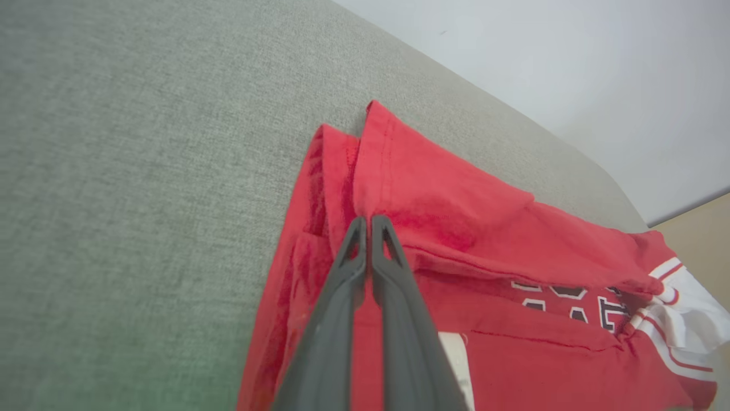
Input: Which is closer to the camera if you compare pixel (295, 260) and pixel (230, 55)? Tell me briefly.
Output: Pixel (295, 260) is closer.
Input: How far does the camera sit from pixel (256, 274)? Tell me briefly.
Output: 107 millimetres from the camera.
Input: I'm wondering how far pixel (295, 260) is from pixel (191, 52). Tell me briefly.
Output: Around 124 millimetres, point to point.
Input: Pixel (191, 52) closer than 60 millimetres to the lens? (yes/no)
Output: no
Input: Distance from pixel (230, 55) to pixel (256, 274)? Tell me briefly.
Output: About 126 millimetres, straight-line.
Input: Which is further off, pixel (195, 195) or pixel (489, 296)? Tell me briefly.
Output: pixel (489, 296)
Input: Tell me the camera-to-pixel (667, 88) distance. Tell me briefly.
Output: 587 millimetres.
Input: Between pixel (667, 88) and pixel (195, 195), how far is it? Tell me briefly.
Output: Around 940 millimetres, point to point.
